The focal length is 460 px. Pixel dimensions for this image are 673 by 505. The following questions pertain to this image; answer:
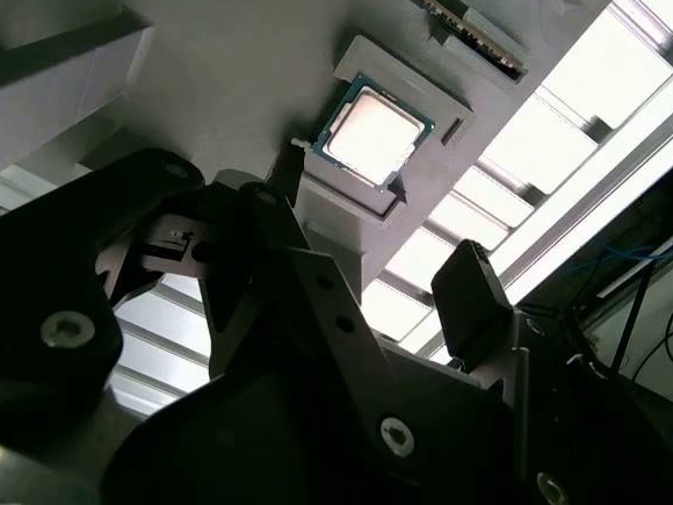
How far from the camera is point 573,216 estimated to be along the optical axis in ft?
0.746

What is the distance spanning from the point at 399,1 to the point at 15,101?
0.130 meters

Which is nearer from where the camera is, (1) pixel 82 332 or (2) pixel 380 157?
(1) pixel 82 332

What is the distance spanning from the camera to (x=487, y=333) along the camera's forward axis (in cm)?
12.5

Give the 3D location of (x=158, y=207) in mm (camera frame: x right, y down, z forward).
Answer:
(-37, -10, 97)

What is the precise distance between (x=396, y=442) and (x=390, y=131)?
5.57 inches

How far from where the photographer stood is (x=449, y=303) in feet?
0.465

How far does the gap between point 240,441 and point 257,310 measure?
35 mm

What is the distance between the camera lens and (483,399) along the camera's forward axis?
8.9 cm

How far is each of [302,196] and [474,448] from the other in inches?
6.24

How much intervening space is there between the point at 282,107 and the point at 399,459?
0.533ft

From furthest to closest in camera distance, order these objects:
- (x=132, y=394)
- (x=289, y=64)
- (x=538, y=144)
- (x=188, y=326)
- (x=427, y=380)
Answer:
1. (x=132, y=394)
2. (x=188, y=326)
3. (x=538, y=144)
4. (x=289, y=64)
5. (x=427, y=380)

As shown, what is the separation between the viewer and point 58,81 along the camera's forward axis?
0.130 meters

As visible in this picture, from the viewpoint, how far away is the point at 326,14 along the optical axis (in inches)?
6.80

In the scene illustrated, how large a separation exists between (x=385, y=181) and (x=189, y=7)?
10.3cm

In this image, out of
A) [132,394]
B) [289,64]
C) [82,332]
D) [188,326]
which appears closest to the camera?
[82,332]

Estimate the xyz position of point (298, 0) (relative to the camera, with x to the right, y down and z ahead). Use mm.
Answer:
(-14, -95, 170)

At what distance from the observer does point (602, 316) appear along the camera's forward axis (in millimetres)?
1220

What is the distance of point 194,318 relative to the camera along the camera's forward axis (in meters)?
0.275

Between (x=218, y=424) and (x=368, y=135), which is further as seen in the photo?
(x=368, y=135)

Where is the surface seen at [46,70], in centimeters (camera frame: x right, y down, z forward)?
(-7.7, -4.9, 12.2)

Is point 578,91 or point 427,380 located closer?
point 427,380

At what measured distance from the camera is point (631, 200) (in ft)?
0.720
